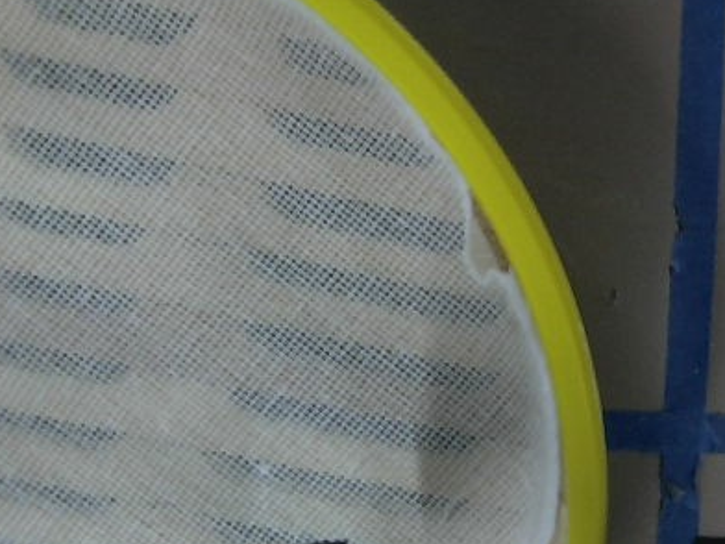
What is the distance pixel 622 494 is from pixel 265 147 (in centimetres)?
11.6

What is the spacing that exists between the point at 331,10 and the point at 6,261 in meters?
0.089

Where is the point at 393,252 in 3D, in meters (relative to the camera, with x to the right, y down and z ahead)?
(0.006, -0.004, 0.167)

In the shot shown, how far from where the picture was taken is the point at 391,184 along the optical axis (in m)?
0.164

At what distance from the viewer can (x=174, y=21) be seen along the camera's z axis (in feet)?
0.534

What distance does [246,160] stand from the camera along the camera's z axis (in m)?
0.167

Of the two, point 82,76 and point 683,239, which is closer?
point 82,76

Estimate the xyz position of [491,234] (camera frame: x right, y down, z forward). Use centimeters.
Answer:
(2.3, -0.7, 15.3)

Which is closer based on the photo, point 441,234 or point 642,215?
point 441,234

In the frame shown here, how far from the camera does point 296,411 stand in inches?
6.89

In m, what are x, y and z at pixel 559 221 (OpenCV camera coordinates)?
(0.044, -0.012, 0.191)

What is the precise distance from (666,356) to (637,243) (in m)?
0.028

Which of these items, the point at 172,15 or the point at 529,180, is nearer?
the point at 172,15

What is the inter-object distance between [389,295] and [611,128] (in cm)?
6.4

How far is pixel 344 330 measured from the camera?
0.561 ft

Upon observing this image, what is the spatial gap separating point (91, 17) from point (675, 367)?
0.470 feet

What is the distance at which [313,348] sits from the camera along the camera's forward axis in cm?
17.2

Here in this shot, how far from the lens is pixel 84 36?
0.166 meters

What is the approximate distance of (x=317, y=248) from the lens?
0.169 metres

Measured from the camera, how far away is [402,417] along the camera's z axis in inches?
6.78
